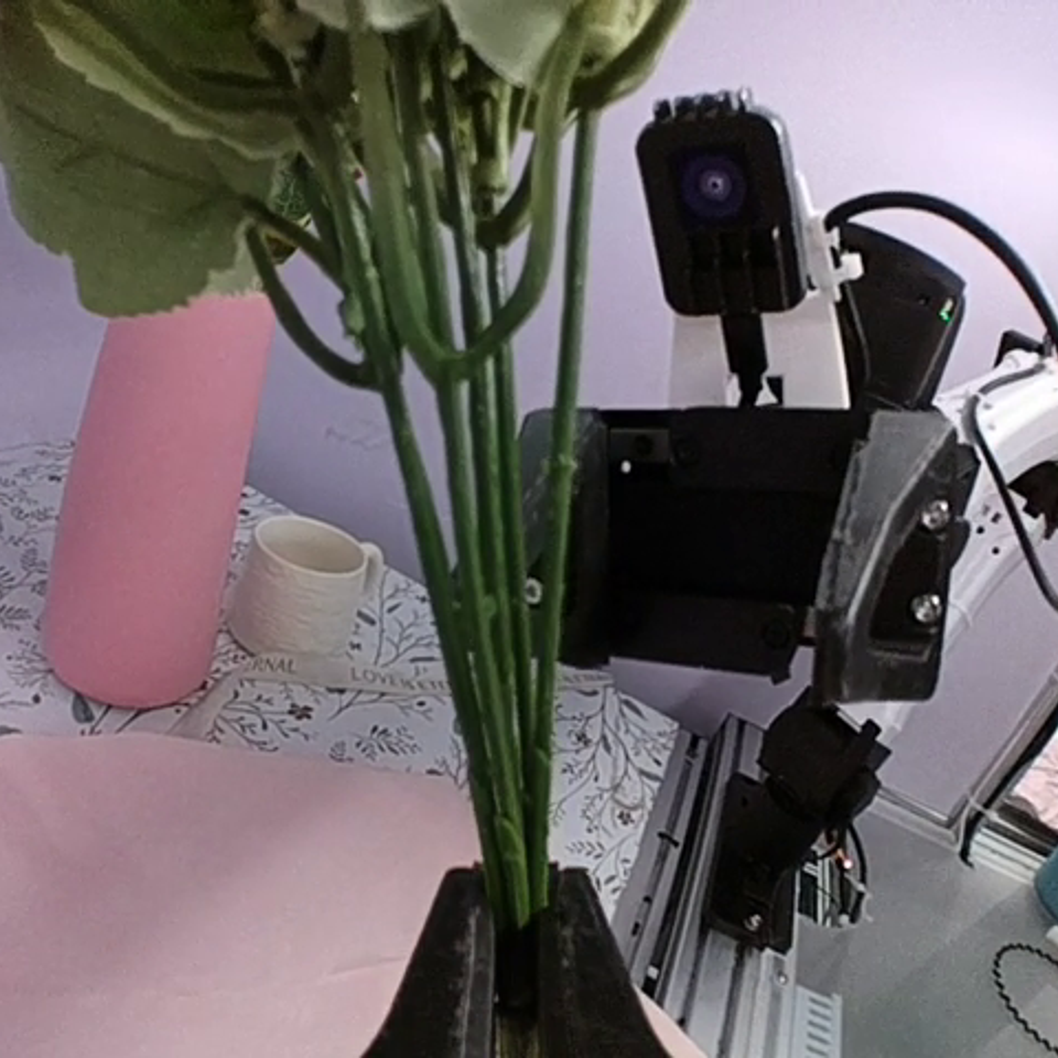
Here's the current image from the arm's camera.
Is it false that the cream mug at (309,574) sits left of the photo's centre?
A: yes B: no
B: no
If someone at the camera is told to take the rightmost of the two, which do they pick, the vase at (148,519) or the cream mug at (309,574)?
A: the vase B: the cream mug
B: the cream mug
